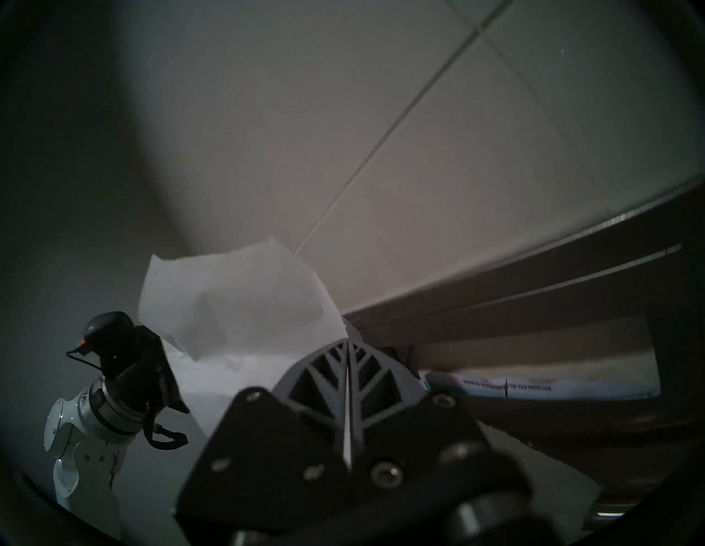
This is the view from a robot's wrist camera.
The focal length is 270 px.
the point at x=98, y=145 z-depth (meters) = 0.807
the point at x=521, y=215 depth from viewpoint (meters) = 0.156
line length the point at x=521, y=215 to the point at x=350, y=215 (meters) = 0.158
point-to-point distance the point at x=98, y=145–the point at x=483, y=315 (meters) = 1.304
